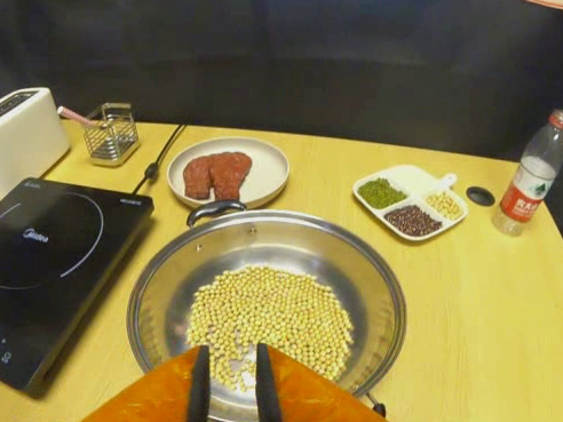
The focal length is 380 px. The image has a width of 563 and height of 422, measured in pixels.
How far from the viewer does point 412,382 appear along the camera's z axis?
1.084ft

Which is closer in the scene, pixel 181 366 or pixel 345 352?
pixel 181 366

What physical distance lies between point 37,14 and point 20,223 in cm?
61.9

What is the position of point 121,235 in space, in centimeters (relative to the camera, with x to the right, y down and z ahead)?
(-19.9, 3.6, 42.7)

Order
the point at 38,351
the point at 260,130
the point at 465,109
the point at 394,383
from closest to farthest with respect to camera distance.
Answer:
the point at 38,351 < the point at 394,383 < the point at 465,109 < the point at 260,130

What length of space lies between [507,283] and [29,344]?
1.926 feet

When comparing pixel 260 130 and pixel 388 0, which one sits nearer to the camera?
pixel 388 0

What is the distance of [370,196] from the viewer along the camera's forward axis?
56.7cm

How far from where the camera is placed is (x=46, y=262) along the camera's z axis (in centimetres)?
37.3

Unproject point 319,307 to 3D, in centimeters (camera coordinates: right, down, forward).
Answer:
(4.7, 12.7, 41.4)

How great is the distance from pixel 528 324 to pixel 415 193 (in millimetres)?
295

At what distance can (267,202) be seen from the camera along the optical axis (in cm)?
57.0

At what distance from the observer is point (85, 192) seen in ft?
1.59

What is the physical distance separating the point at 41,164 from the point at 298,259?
529mm

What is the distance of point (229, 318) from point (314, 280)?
0.11m

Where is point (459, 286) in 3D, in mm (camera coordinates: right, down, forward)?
(236, 113, 435)

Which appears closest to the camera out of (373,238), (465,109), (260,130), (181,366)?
(181,366)

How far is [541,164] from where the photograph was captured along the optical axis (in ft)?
1.38

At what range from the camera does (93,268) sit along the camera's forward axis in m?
0.38

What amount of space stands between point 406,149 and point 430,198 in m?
0.20

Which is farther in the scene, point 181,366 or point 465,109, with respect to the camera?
point 465,109

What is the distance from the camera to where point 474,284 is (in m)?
0.44

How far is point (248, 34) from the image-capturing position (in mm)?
623
